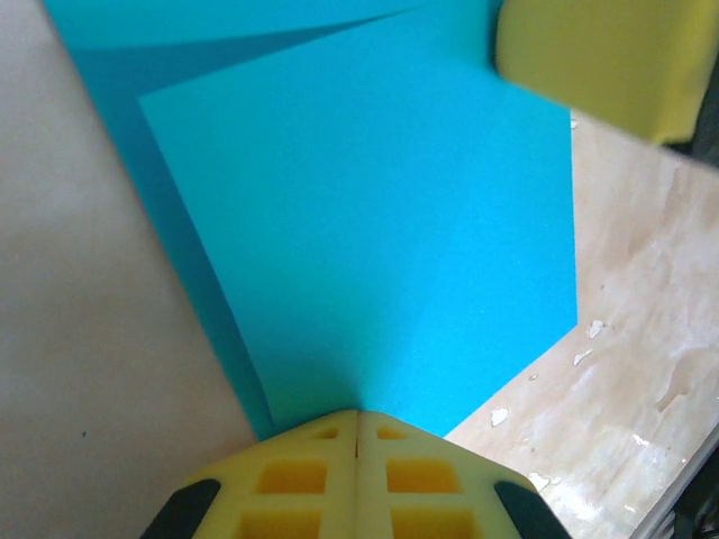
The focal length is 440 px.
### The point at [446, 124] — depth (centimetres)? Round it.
9

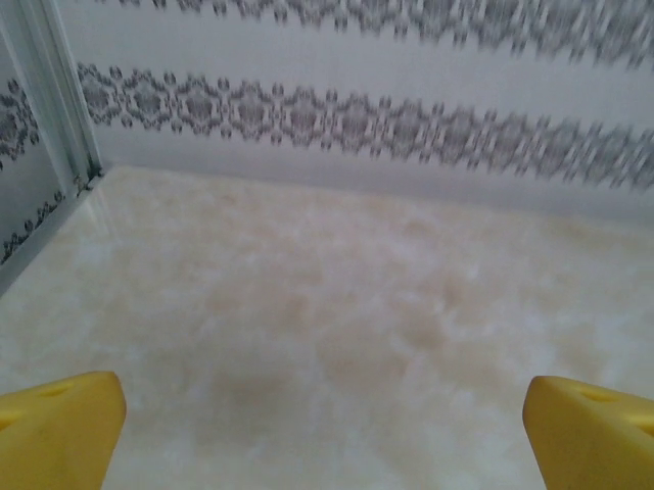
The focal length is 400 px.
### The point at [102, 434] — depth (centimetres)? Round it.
9

